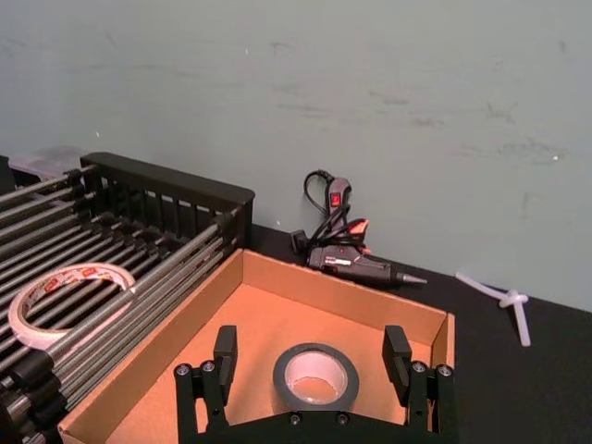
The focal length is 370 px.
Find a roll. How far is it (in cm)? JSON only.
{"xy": [315, 376], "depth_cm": 27.7}
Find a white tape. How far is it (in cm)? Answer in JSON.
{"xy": [30, 335], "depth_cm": 26.6}
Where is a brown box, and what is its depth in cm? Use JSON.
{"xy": [282, 305], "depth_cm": 34.7}
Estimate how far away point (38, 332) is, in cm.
27.0
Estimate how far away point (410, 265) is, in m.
0.425
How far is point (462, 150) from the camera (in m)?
0.348
